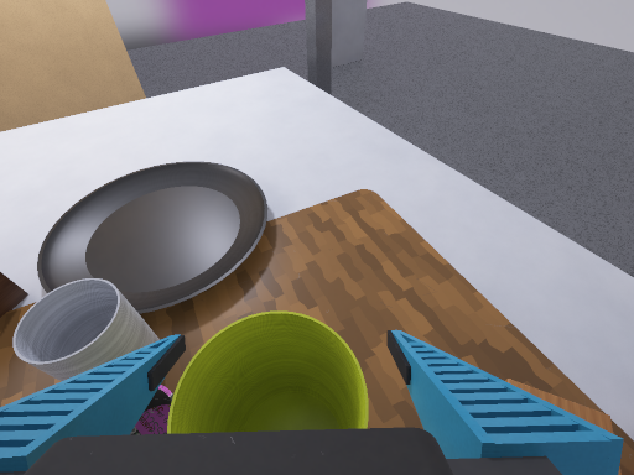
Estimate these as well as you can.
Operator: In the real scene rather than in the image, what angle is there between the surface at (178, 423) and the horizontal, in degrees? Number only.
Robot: 89
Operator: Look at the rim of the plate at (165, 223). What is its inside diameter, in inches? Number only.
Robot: 8.7
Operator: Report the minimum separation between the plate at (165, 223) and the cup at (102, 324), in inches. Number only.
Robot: 0.2
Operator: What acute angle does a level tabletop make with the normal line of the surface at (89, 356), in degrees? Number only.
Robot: 0
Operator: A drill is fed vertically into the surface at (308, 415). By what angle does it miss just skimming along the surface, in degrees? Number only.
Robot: 90
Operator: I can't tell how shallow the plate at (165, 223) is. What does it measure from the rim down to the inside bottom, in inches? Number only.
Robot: 0.6
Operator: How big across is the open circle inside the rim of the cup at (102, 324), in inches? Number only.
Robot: 2.2
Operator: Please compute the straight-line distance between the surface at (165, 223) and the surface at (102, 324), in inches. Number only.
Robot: 5.5
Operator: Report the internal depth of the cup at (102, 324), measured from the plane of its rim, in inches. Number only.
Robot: 2.8
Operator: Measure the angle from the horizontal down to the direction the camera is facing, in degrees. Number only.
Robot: 47
